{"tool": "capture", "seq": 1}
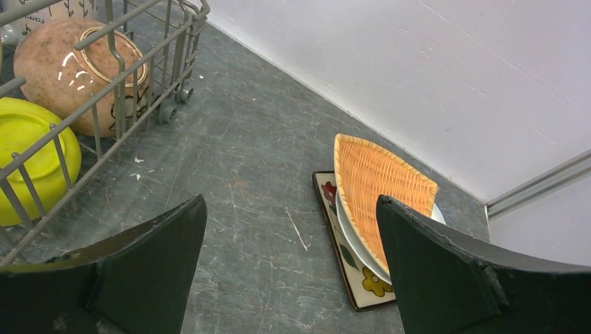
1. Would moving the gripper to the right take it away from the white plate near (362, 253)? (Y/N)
N.
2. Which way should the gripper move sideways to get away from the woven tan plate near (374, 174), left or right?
left
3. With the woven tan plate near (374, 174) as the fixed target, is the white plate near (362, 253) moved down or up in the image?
up
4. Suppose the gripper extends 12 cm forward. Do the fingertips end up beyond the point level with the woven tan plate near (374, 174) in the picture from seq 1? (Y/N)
N.
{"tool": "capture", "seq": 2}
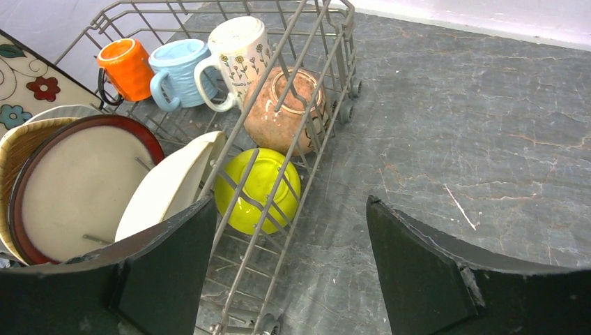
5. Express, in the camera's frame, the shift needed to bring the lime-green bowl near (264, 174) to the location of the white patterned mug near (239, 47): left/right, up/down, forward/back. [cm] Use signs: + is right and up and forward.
-3.9, 17.2, 5.3
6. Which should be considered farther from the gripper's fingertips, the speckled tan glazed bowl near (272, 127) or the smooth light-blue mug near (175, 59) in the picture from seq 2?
smooth light-blue mug
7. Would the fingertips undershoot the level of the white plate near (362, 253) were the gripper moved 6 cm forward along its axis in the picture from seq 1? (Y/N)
Y.
